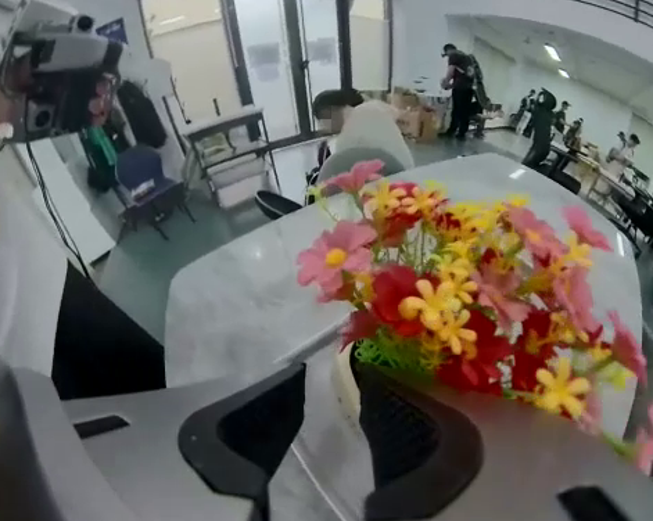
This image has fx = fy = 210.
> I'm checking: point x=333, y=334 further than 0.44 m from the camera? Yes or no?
no
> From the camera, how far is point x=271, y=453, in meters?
0.075 m
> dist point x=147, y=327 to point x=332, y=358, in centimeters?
160.7 cm
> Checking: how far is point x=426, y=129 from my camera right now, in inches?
107.4 in
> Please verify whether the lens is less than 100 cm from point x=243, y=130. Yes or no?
no
